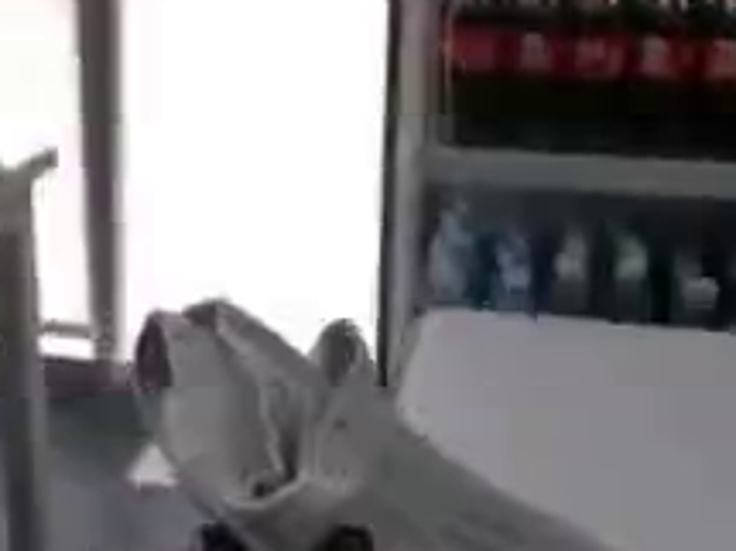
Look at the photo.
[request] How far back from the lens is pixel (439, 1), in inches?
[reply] 56.4 in.
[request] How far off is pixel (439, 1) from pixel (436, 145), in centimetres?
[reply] 18.1 cm.
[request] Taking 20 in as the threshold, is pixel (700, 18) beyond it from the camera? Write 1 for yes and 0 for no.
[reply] 1
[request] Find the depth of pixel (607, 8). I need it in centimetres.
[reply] 135.4 cm.
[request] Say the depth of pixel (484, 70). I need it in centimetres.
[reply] 138.5 cm.
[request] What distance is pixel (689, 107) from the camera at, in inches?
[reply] 54.4 in.
